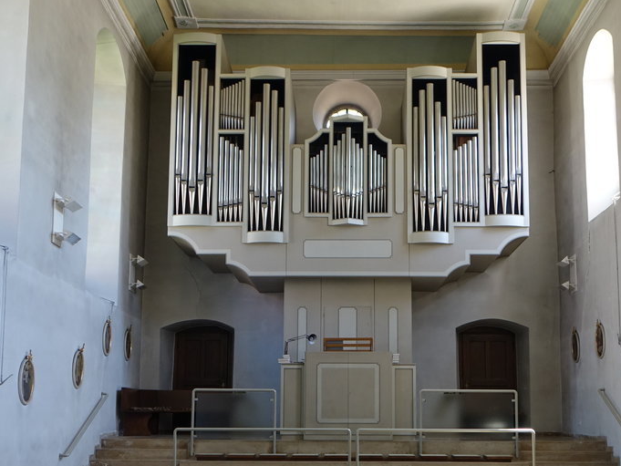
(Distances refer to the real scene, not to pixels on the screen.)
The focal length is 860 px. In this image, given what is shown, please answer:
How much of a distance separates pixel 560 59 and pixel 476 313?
4.31 metres

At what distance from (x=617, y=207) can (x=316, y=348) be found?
4904mm

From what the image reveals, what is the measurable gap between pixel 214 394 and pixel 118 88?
4.93 m

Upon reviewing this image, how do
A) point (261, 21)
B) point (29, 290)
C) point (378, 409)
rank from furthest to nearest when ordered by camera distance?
point (261, 21)
point (378, 409)
point (29, 290)

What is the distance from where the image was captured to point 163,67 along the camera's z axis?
14661mm

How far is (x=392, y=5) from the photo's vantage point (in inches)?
530

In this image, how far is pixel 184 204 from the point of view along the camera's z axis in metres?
12.8

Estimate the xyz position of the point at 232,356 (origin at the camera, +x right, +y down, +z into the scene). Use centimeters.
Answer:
(-132, 210, 1457)

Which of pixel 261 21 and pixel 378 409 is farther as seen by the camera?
pixel 261 21

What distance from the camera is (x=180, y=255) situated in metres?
14.4

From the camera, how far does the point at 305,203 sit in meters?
13.0

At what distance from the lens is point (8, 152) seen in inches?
340

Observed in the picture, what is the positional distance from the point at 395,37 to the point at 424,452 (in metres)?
7.02

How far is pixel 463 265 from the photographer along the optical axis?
12.7 metres

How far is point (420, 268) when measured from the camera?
12.8 meters

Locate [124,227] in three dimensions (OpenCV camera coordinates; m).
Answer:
(-2.73, -0.07, 12.78)

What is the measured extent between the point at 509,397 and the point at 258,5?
23.4 ft

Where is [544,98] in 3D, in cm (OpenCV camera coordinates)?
(398, -228, 1460)

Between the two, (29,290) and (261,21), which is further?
(261,21)

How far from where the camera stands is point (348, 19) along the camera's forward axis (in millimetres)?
13949

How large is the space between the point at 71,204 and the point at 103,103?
3.49 metres

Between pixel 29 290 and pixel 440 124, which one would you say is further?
pixel 440 124

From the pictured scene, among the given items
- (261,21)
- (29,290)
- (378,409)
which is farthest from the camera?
(261,21)
